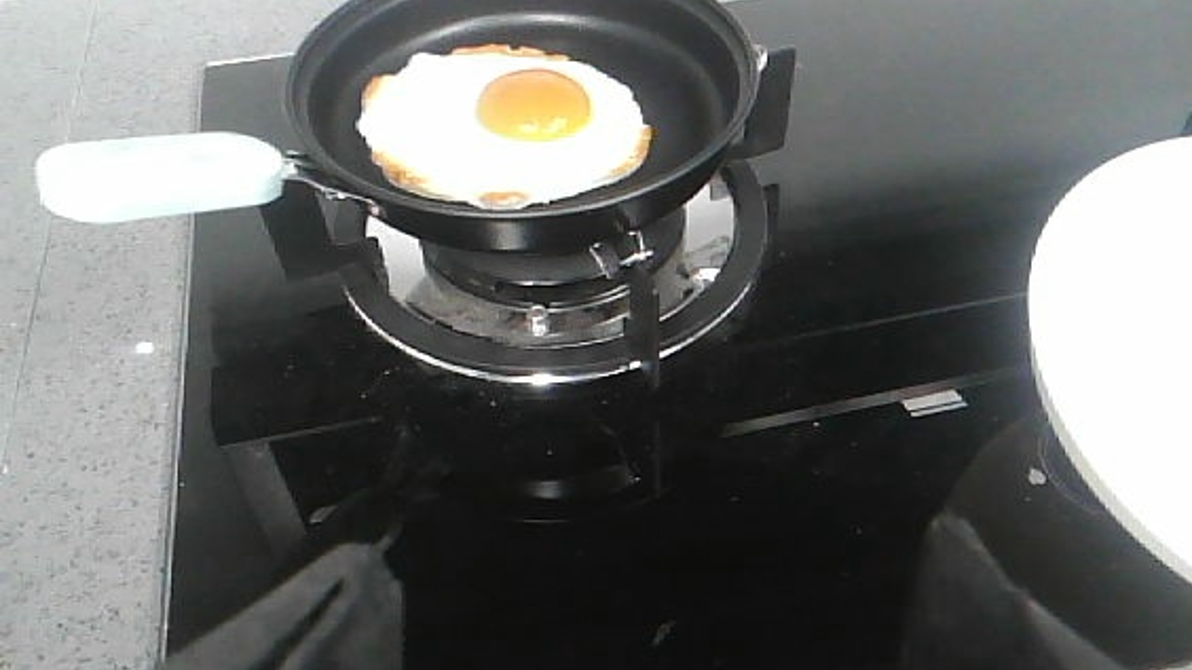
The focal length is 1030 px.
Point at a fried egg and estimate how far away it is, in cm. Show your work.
Location: (510, 121)
Edges: (358, 126), (647, 126)
Size in pixels = 647 - 358 = 289 px
Real size ≈ 10.3 cm
Distance = focal length · real size / size in pixels = 1030 · 10.3 / 289 = 36.7 cm
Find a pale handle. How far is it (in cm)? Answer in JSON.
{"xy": [149, 172], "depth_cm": 28.7}
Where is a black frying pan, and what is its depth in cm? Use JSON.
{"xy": [698, 58], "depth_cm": 39.7}
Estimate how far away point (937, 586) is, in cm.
10.6
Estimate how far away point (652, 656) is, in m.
0.312
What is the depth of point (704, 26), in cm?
39.3
